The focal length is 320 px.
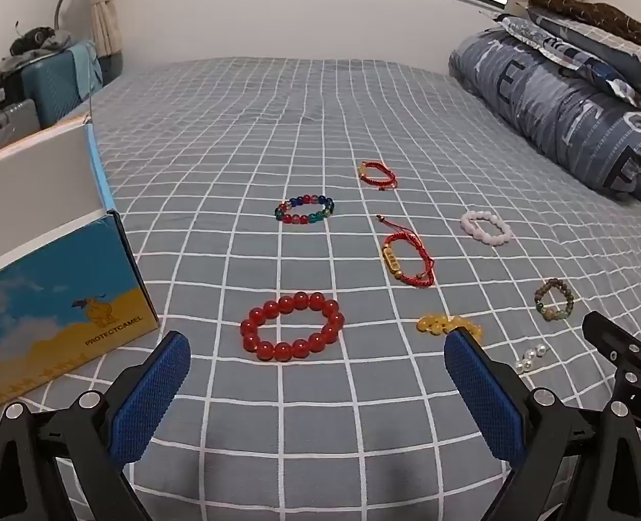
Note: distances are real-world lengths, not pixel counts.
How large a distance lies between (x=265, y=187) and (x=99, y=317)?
27.2 centimetres

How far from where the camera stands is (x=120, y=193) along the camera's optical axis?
37.2 cm

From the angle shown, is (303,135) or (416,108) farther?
(416,108)

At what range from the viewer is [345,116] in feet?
2.30

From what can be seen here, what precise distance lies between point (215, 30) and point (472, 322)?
1297 millimetres

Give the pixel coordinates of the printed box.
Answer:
(28, 317)

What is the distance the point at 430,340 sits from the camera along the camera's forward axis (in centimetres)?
23.8

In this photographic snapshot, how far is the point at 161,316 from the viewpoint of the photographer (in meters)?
0.24

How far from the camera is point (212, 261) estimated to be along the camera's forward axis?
0.945ft

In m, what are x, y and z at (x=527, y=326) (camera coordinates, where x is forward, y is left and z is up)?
(0.251, -0.199, -0.066)

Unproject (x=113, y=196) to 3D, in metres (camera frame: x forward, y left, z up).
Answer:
(0.365, 0.289, 0.087)

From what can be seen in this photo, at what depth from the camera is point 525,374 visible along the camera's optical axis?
0.683 ft

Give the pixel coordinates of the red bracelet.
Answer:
(292, 325)

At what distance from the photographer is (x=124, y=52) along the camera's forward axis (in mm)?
935

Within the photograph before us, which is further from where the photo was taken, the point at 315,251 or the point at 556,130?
the point at 556,130

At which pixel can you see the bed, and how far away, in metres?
(319, 450), 0.169 metres

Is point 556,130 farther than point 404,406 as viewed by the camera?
Yes

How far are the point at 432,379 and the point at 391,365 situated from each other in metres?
0.03

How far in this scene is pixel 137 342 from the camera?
0.22m

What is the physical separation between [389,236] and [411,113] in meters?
0.62
